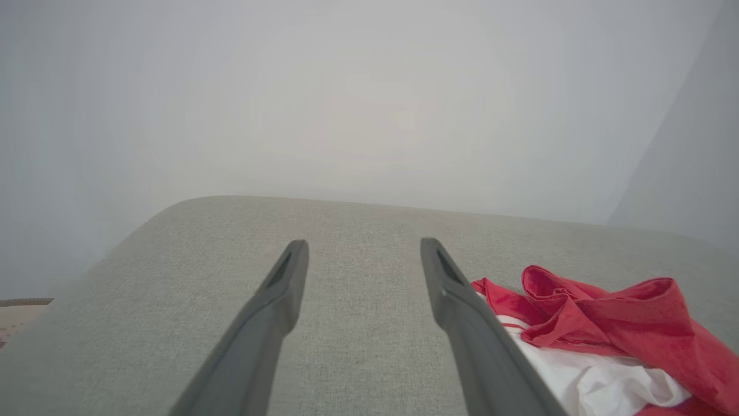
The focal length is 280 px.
- For this image, is the surface at (534,203) less than 1000mm away from the camera?
- Yes
- For this image, is the camera closer to the surface at (69,312) or not, when compared with the surface at (225,205)?
- Yes
- The surface at (631,193) and the garment at (601,329): distance?
- 709mm
- For this image, is the camera closer to the garment at (601,329) or not, when compared with the surface at (405,17)?
- Yes
- how far the surface at (534,203) from the surface at (175,339)
- 776mm
